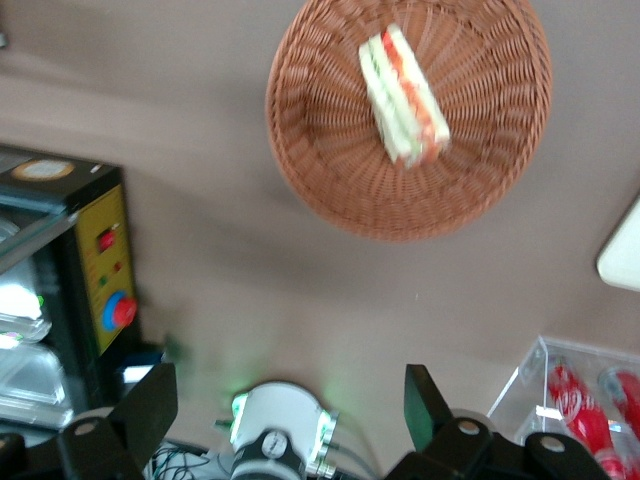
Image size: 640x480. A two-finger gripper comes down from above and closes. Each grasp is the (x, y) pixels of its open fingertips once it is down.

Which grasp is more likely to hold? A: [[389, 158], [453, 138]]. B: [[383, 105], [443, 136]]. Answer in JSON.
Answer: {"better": "A", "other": "slips"}

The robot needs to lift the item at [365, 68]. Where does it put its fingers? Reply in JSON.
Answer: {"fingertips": [[383, 136], [443, 103]]}

